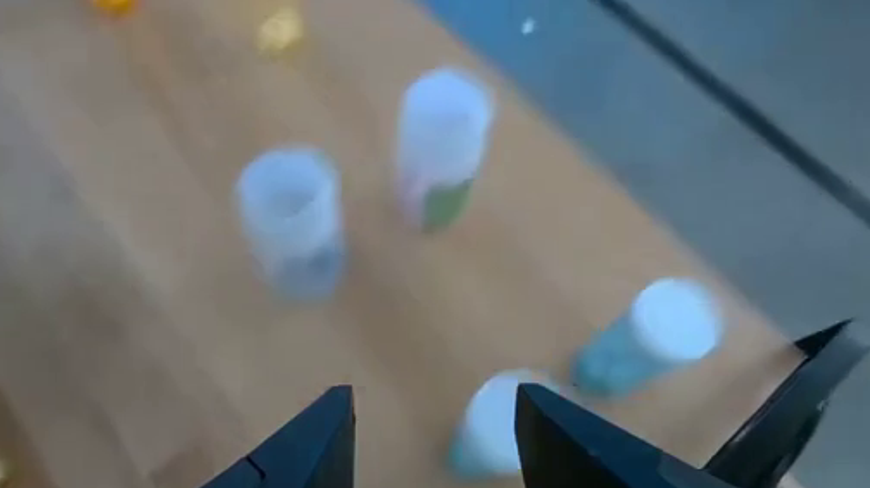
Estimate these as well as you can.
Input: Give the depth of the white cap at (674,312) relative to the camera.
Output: That's 16.9 centimeters.
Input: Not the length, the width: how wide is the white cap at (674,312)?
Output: I'd estimate 2.6 centimeters.
